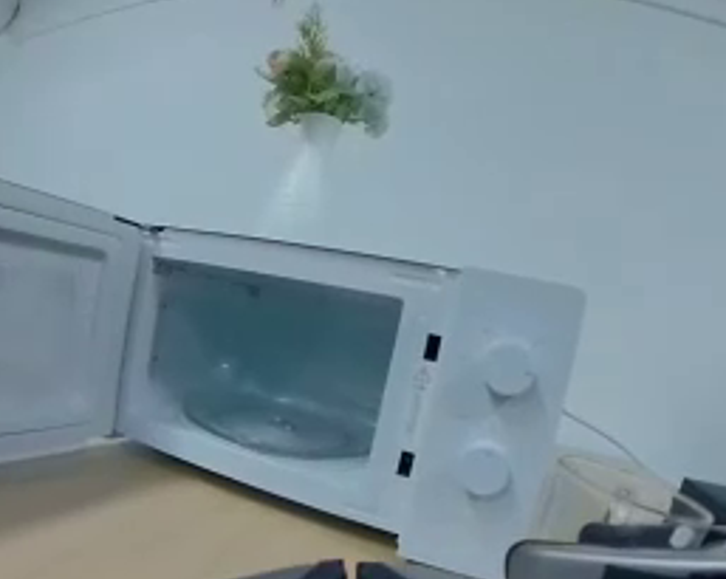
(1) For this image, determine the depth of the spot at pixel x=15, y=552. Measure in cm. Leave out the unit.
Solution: 20.7
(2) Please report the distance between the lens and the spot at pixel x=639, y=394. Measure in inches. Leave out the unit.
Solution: 39.5
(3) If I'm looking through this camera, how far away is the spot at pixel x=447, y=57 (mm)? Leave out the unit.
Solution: 1257
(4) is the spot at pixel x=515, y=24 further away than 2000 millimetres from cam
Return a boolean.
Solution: false
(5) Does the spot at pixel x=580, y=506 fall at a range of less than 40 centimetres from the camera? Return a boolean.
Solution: false
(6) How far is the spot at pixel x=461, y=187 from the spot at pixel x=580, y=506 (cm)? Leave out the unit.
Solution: 88.1
